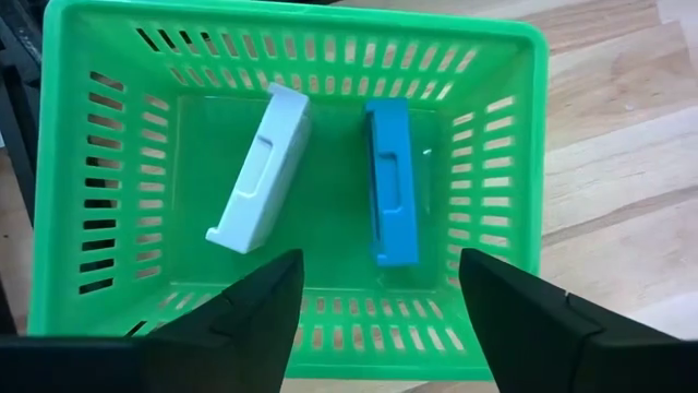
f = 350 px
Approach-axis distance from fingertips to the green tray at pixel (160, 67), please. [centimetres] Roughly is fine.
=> 5 cm
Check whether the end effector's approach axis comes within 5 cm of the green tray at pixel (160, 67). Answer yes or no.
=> no
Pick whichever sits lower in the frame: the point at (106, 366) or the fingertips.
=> the point at (106, 366)
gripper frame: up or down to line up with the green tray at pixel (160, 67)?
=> up
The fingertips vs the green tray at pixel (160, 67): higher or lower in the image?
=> lower
